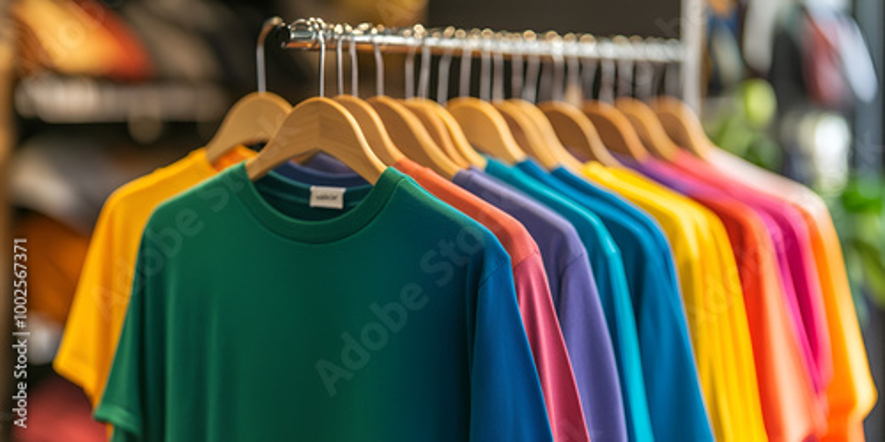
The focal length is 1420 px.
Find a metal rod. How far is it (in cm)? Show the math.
Pixel: (482, 45)
Edge pixels: (284, 38), (684, 52)
Size in pixels = √((684 − 284)² + (52 − 38)²) = 400 px
True size ≈ 60.5 cm
Distance = focal length × true size / size in pixels = 1420 × 60.5 / 400 = 214.8 cm
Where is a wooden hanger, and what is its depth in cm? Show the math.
Pixel: (317, 138)
Edge pixels: (246, 161), (365, 140)
Size in pixels = √((365 − 246)² + (161 − 140)²) = 121 px
True size ≈ 16.1 cm
Distance = focal length × true size / size in pixels = 1420 × 16.1 / 121 = 188.9 cm
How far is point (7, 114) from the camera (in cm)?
287.1
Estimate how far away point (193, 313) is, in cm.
195.6
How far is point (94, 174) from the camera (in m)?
3.144
